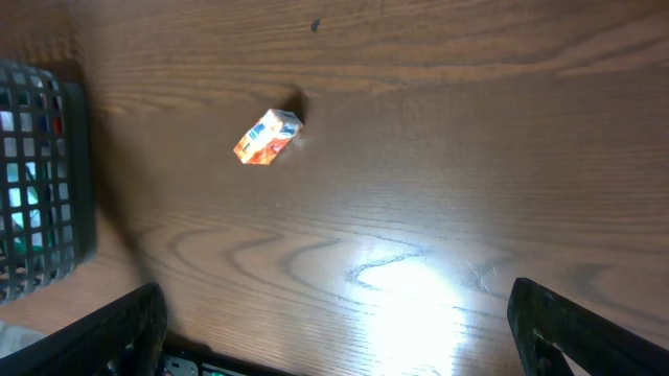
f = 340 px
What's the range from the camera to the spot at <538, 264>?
13.5 in.
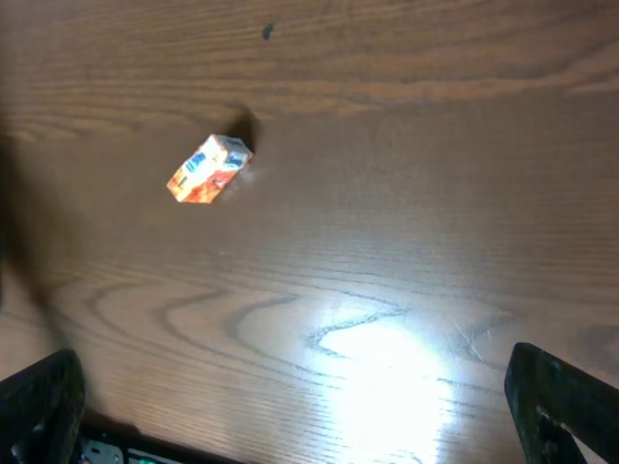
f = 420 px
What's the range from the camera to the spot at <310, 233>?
16.3 in.
